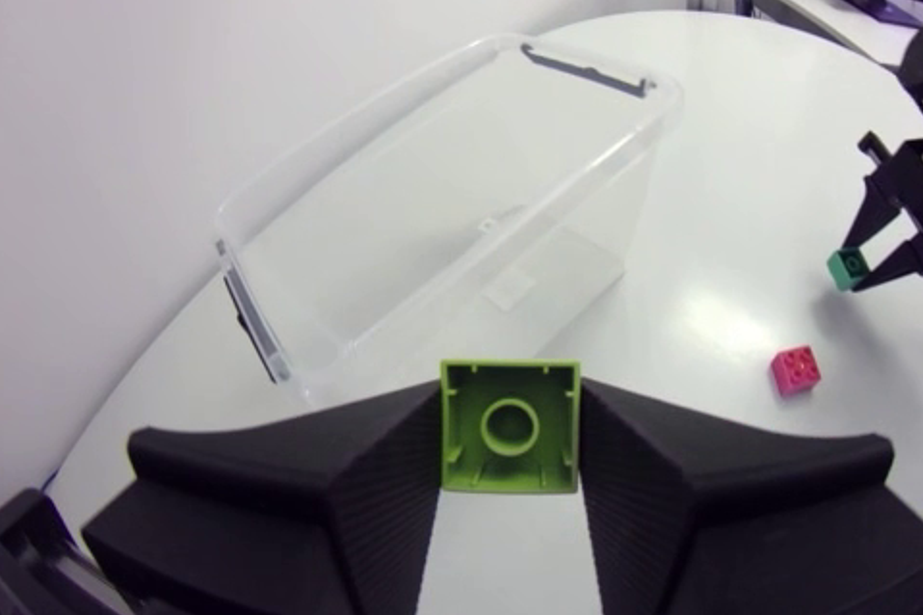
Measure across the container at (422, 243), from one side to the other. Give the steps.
Physical span ≈ 23.3 cm
Opposite edges: (392, 87), (541, 348)
Span in the image = √((541 - 392)² + (348 - 87)²) = 301 px
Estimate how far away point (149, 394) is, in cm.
37.2
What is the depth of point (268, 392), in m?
0.357
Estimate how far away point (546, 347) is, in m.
0.346
